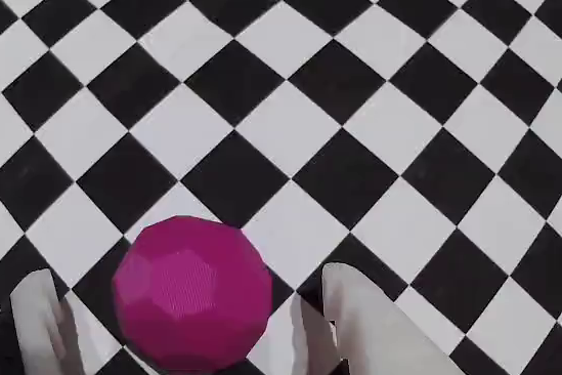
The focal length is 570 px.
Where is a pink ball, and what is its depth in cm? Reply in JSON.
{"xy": [191, 281], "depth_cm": 10.3}
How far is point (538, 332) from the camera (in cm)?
12.9
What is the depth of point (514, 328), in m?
0.130
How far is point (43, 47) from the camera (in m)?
0.155
